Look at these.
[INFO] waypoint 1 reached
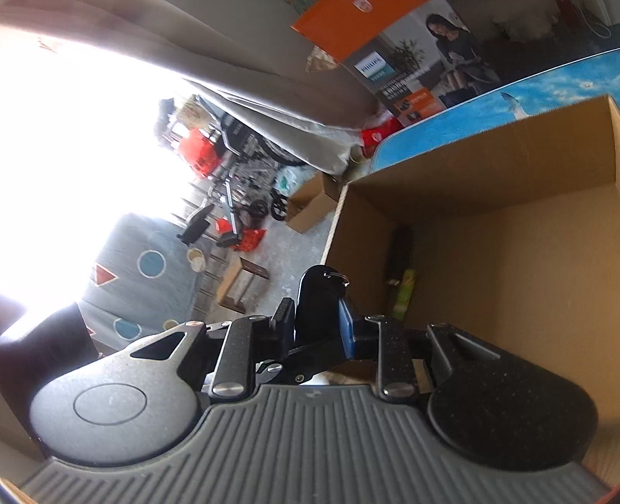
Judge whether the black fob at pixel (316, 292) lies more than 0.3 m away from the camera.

no

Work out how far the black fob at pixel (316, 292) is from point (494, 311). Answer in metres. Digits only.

0.21

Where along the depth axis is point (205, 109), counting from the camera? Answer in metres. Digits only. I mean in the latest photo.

2.10

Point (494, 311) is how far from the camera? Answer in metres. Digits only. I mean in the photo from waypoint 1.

0.25

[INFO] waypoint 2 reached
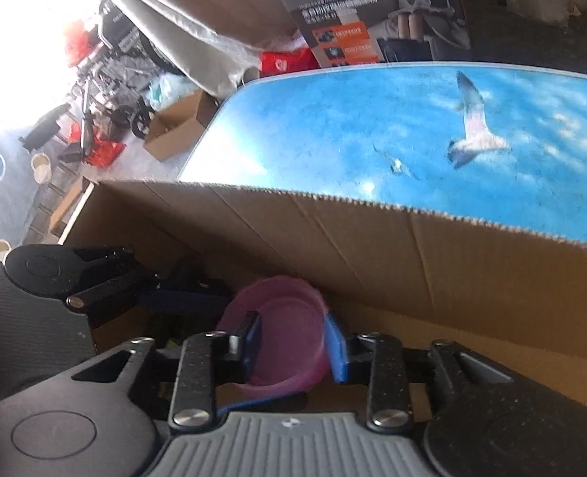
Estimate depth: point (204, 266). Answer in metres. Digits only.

0.26

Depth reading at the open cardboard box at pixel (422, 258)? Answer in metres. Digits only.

0.11

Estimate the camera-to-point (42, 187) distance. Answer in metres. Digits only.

1.74

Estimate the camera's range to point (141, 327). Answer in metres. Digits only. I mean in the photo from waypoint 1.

1.90

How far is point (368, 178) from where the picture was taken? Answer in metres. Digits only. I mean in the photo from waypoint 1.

0.33

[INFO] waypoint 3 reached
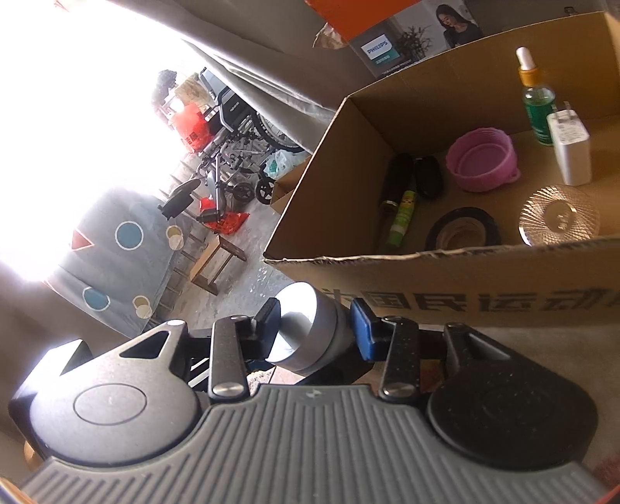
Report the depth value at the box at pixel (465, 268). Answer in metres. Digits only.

0.11

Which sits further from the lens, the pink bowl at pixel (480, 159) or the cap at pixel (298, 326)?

pink bowl

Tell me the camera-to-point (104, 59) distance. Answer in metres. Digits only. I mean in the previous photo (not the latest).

1.27

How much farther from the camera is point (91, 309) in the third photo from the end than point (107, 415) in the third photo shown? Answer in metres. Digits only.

1.64

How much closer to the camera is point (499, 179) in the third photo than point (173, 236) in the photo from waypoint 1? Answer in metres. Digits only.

1.93

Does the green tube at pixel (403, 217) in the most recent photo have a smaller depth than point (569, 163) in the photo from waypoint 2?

no

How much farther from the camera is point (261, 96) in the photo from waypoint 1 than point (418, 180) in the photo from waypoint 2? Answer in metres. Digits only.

0.93

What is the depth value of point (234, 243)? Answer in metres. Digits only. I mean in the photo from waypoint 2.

0.19

